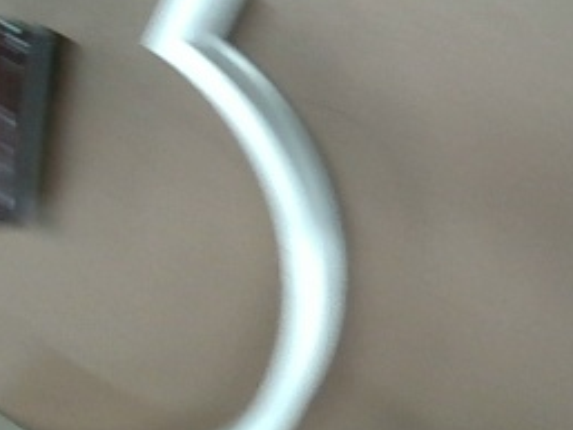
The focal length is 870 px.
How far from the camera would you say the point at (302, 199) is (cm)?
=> Looks like 24.2 centimeters.
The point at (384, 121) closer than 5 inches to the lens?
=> no
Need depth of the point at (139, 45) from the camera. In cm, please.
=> It's 26.7 centimeters away.
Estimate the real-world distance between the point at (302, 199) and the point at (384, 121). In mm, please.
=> That's roughly 34 millimeters.
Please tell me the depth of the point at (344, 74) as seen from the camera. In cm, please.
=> Roughly 25.0 centimeters from the viewpoint.
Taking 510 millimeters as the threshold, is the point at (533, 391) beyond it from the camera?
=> no
